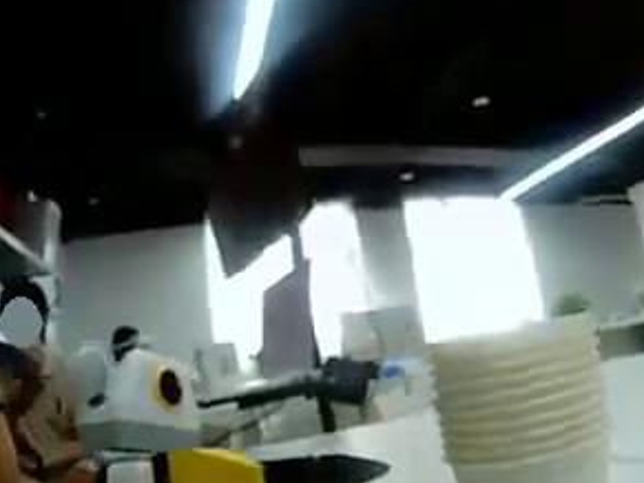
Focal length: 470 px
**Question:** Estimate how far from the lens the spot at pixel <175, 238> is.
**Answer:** 5.08 metres, roughly.

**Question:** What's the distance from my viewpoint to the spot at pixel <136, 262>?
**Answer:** The camera is 4.95 metres from the spot at pixel <136, 262>.

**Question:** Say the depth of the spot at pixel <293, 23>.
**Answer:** I'd say 2.74 metres.

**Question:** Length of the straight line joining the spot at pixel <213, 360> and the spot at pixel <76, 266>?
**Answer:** My estimate is 3.26 metres.

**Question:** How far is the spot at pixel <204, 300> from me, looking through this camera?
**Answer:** The camera is 4.90 metres from the spot at pixel <204, 300>.

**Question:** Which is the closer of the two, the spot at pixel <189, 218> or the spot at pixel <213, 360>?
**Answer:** Should be the spot at pixel <213, 360>.

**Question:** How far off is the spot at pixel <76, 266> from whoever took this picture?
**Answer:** It's about 4.81 metres away.

